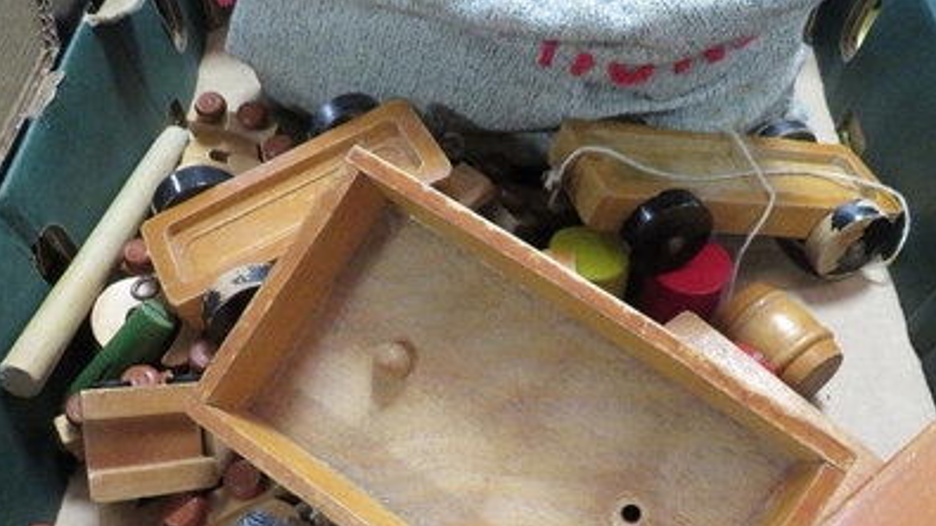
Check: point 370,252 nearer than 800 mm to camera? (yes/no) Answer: Yes
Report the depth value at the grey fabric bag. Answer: 710 mm
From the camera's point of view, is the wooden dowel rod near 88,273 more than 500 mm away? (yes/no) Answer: Yes
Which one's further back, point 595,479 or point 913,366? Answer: Point 913,366
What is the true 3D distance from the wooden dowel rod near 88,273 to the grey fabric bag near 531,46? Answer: 264 mm
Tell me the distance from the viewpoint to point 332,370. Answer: 630 mm
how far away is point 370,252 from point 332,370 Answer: 58 mm
